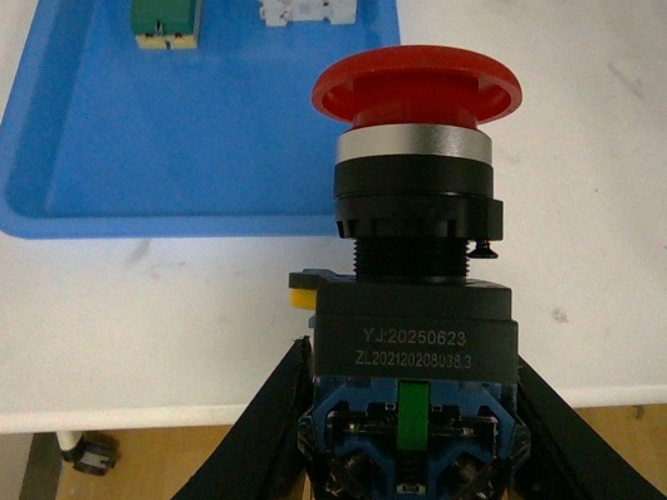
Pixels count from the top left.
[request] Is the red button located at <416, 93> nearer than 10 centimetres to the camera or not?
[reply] Yes
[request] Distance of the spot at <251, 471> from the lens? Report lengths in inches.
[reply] Roughly 2.6 inches
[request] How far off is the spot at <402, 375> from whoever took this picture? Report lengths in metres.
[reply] Roughly 0.073 metres
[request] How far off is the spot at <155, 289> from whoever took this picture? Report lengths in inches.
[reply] Roughly 12.4 inches
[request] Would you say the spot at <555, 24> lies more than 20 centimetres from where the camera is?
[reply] Yes
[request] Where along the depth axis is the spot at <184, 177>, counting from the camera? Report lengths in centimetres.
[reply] Roughly 34.5 centimetres
